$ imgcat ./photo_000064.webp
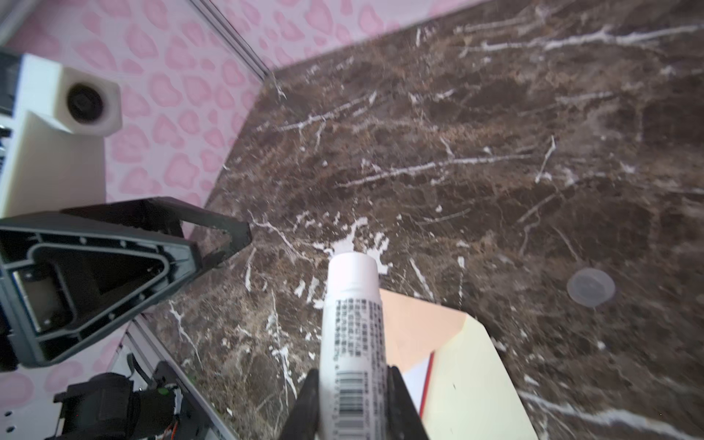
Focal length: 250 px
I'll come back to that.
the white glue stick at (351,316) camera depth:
92 mm
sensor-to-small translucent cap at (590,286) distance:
214 mm
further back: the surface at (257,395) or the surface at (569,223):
The surface at (257,395)
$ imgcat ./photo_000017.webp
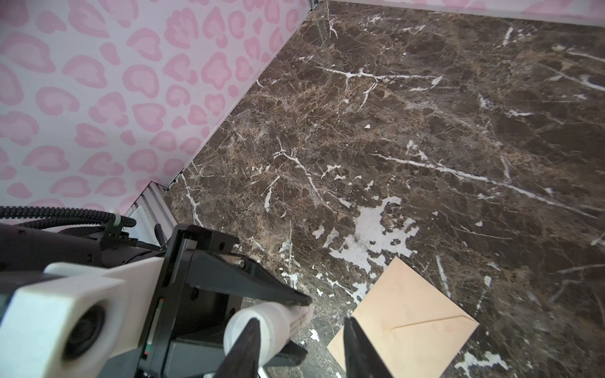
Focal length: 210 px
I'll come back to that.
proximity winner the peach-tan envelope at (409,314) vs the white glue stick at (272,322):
The white glue stick
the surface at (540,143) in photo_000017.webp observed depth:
296 mm
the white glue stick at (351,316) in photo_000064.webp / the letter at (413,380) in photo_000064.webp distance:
216 mm
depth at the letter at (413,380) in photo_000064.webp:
258 mm
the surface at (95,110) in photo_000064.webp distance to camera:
143 mm
